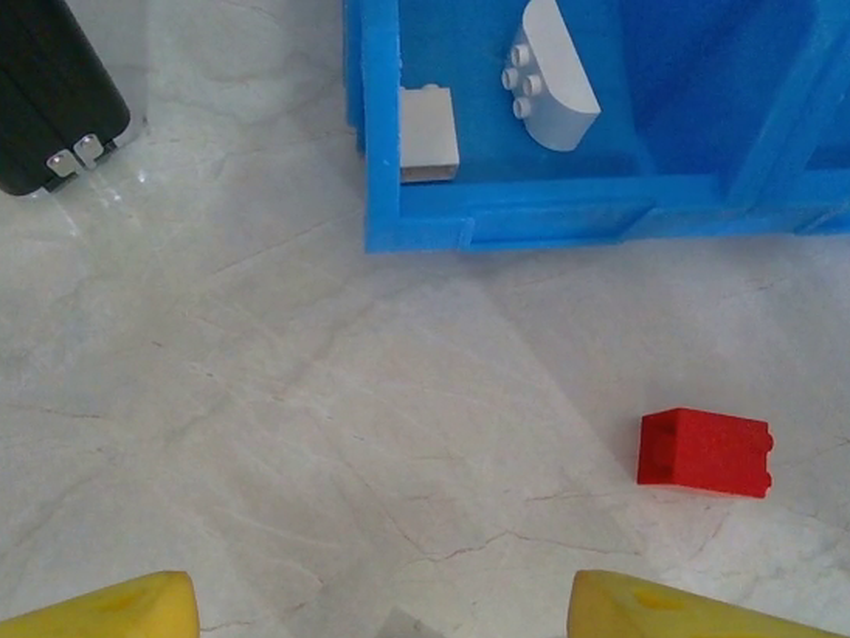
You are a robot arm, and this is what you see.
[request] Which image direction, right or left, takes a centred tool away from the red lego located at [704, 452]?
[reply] left
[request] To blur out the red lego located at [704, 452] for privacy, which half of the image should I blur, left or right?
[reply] right
